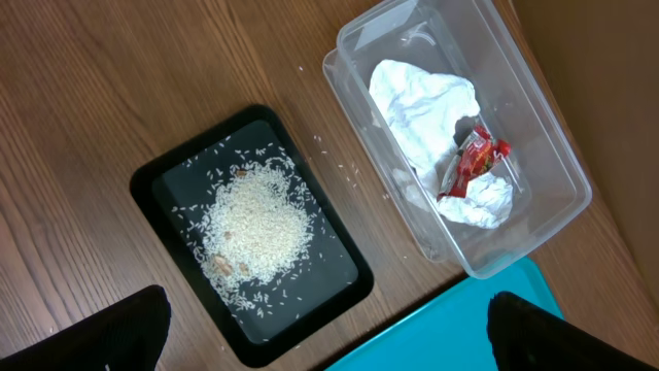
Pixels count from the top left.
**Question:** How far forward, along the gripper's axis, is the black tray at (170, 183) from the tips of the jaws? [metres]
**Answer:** 0.297 m more.

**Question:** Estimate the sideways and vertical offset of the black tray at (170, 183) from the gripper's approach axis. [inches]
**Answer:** Move the gripper 7.8 in to the left and 4.1 in down.

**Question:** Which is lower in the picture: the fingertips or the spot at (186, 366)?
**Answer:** In the picture, the spot at (186, 366) appears lower than the fingertips.

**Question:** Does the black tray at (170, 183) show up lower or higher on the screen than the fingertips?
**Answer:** The black tray at (170, 183) is higher in the photo.

